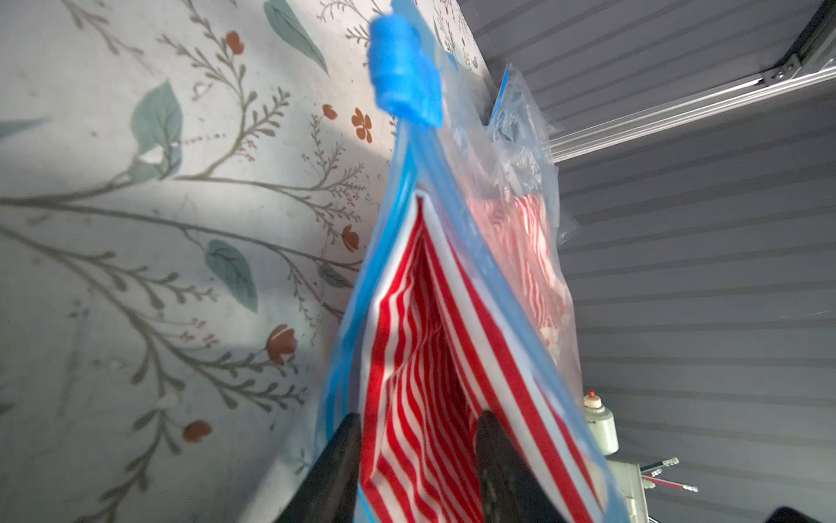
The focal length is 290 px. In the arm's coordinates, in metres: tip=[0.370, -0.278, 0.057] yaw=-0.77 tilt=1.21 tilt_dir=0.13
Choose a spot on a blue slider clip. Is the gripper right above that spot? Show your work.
Blue slider clip: at (402, 68)
Going straight down, the gripper lands at: (417, 427)
Error right in the image ~ -0.048 m
Error up in the image ~ 0.082 m
Image right, in the arm's axes = (cos(yaw), sin(yaw)) = (cos(-0.77), sin(-0.77)) = (0.718, -0.696)
Image up, in the arm's axes = (-sin(yaw), cos(yaw)) = (0.696, 0.718)
Move = error right * image right + error up * image up = -0.048 * (0.718, -0.696) + 0.082 * (0.696, 0.718) = (0.023, 0.092) m
Goal = tip + move = (0.370, -0.278) + (0.023, 0.092) = (0.393, -0.186) m
Length of the move = sqrt(0.023**2 + 0.092**2) = 0.095 m
Lined up (within 0.02 m)? 0.095 >= 0.02, so no
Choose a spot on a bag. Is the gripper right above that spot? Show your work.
Bag: at (457, 327)
Going straight down, the gripper lands at: (417, 427)
Error right in the image ~ -0.007 m, after correcting for the viewing angle (in raw pixels, the point is right of the landing spot)
Error up in the image ~ 0.028 m
Image right, in the arm's axes = (cos(yaw), sin(yaw)) = (cos(-0.77), sin(-0.77)) = (0.718, -0.696)
Image up, in the arm's axes = (-sin(yaw), cos(yaw)) = (0.696, 0.718)
Move = error right * image right + error up * image up = -0.007 * (0.718, -0.696) + 0.028 * (0.696, 0.718) = (0.014, 0.025) m
Goal = tip + move = (0.370, -0.278) + (0.014, 0.025) = (0.384, -0.253) m
Length of the move = sqrt(0.014**2 + 0.025**2) = 0.029 m
Lined up (within 0.02 m)? 0.029 >= 0.02, so no
